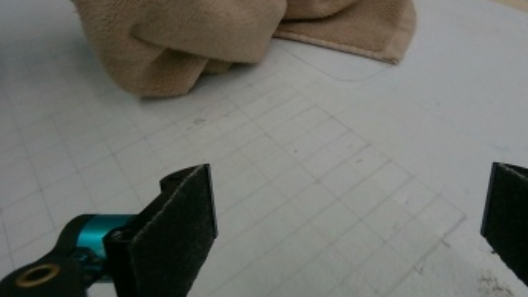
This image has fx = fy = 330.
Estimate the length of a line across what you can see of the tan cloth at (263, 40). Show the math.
Actual span ≈ 26.4 cm
Opposite edges: (89, 40), (409, 40)
Span in pixels = 409 − 89 = 320 px
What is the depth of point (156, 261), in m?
0.07
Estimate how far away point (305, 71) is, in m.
0.29
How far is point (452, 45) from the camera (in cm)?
31.1
